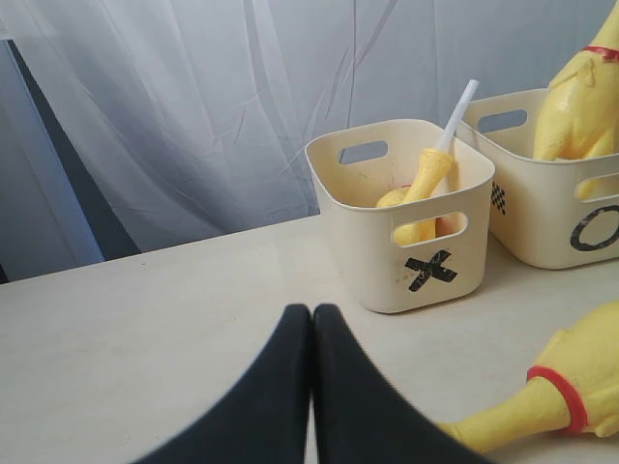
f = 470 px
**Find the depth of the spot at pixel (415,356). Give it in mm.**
484mm.

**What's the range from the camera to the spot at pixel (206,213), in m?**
1.016m.

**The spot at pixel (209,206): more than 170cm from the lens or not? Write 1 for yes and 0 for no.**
0

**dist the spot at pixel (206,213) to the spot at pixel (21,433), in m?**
0.585m.

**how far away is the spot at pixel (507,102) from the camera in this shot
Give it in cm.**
71.4cm.

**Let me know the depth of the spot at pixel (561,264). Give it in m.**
0.555m.

